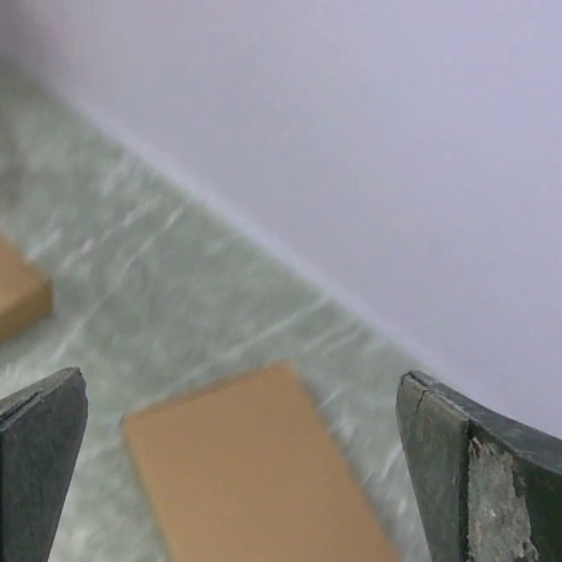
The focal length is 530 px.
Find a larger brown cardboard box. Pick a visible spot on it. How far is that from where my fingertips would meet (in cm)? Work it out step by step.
Where the fingertips would meet: at (250, 375), depth ≈ 14.9 cm
Larger brown cardboard box: at (282, 553), depth ≈ 45.5 cm
Forward = object depth - fingertip depth = 45.5 - 14.9 = 30.6 cm
Right of the fingertips ≈ 2.2 cm
Down from the fingertips ≈ 19.0 cm
Distance = √(forward² + right² + down²) = √(30.6² + 2.2² + 19.0²) = 36.1 cm
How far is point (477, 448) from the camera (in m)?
0.094
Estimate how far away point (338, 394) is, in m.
0.630
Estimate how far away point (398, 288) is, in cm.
63.9
